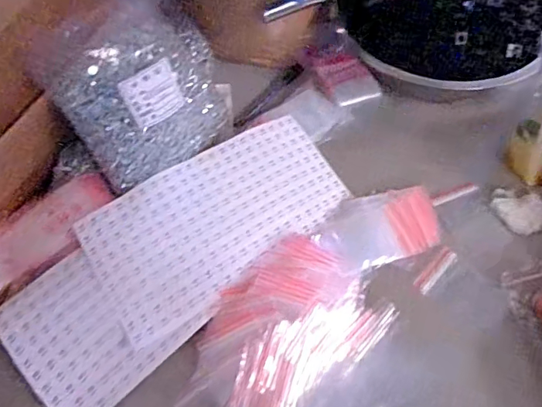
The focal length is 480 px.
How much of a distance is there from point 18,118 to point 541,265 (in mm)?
453

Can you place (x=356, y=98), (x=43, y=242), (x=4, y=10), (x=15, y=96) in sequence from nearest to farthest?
(x=4, y=10), (x=15, y=96), (x=43, y=242), (x=356, y=98)

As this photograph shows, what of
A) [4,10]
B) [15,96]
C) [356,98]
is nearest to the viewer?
[4,10]

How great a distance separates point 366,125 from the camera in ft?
1.617

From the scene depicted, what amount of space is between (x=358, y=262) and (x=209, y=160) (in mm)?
165

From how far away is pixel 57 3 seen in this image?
385 mm

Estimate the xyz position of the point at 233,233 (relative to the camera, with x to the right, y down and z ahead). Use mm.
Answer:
(-31, 24, 424)

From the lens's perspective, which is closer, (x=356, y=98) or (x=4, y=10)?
(x=4, y=10)

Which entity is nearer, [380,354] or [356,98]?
[380,354]

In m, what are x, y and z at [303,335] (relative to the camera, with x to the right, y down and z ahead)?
(0.027, 0.102, 0.391)

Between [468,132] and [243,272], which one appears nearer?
[243,272]

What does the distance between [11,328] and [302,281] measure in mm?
230

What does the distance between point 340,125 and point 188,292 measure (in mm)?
225

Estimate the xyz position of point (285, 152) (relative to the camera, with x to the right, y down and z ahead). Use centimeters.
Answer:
(1.5, -5.1, 46.9)

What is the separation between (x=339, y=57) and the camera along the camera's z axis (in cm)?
51.8

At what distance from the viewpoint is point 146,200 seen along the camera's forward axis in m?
0.432

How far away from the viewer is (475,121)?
0.466 metres

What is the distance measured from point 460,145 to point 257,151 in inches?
8.10

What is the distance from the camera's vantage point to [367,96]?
503mm

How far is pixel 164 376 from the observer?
1.299ft

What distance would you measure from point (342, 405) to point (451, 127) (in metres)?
0.280

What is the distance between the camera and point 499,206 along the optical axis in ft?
1.453

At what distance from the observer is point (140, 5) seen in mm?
443
